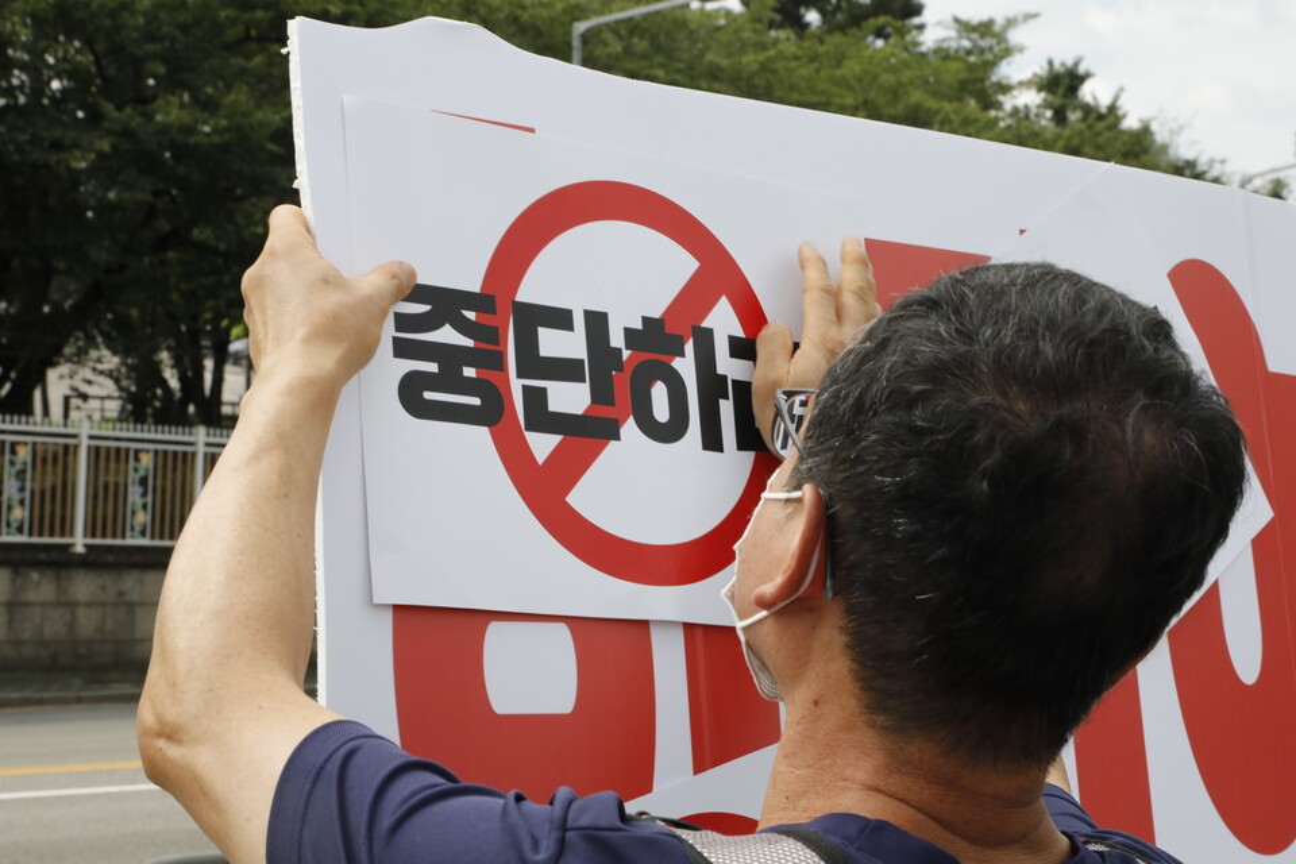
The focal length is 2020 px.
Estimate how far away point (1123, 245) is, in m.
1.460
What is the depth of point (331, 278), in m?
1.081
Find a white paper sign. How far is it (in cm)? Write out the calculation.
Location: (577, 321)
Edges: (564, 143), (569, 613)
Apparent size = sqrt((569 - 564)^2 + (613 - 143)^2) = 470 px
Real size: about 27.6 cm
Depth = focal length * real size / apparent size = 2020 * 27.6 / 470 = 118.6 cm
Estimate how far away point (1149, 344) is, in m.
0.939
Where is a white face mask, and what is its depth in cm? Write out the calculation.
Location: (741, 625)
Edges: (760, 693), (771, 493)
Apparent size = sqrt((771 - 760)^2 + (693 - 493)^2) = 200 px
Real size: about 10.8 cm
Depth = focal length * real size / apparent size = 2020 * 10.8 / 200 = 109.1 cm
